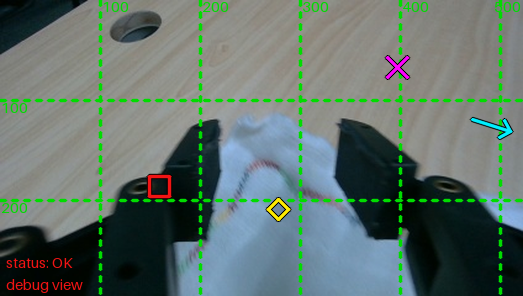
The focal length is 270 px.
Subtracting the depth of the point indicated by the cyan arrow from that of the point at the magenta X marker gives 36 mm.
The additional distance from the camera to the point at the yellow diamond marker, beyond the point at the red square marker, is 79 mm.
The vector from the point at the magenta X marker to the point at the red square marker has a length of 201 mm.
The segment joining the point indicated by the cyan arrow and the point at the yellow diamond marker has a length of 156 mm.
